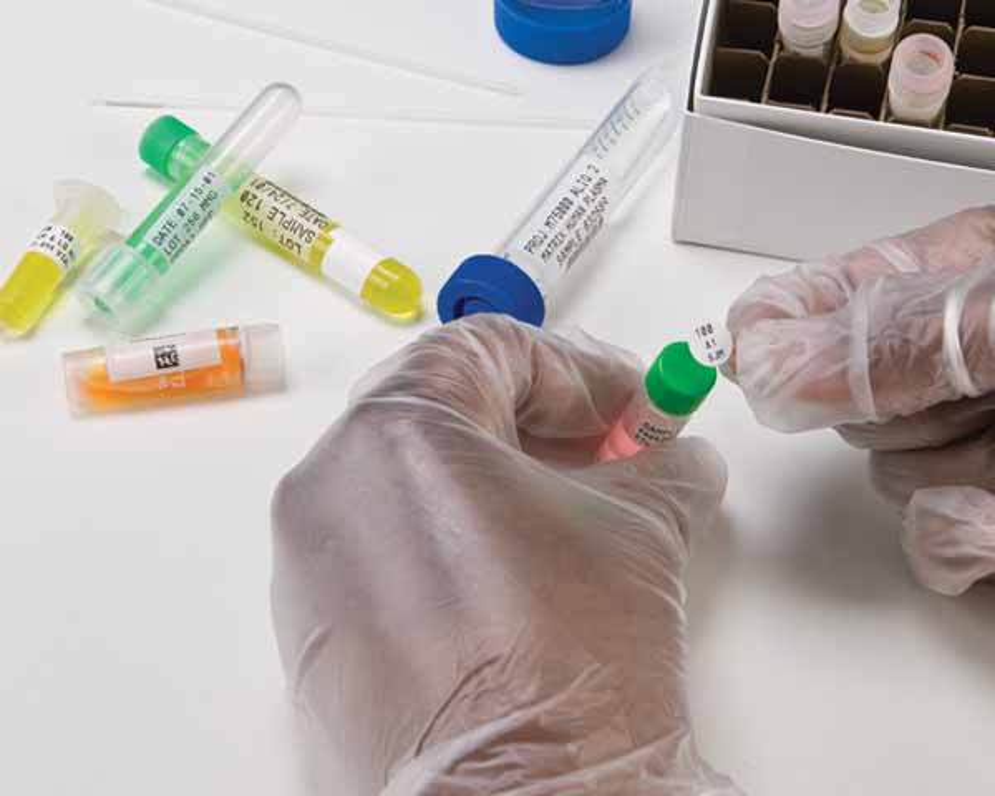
Prompt: check: width of the green-capped vial near 660,403 < 2.7 centimetres?
Response: yes

Prompt: What is the true 3D distance from the green-capped vial near 660,403 to the blue-capped tube near 567,213?
Response: 9.1 centimetres

Prompt: distance camera the blue-capped tube near 567,213
Response: 54.1 centimetres

